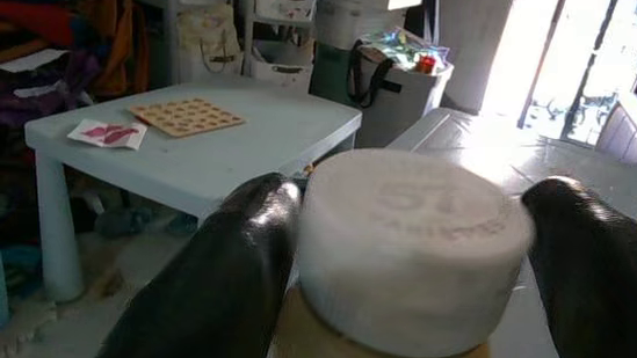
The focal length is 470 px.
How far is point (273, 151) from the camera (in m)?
1.044
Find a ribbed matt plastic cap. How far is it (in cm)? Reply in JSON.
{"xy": [413, 246], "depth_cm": 6.9}
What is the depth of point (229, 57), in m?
1.454
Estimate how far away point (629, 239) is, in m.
0.071
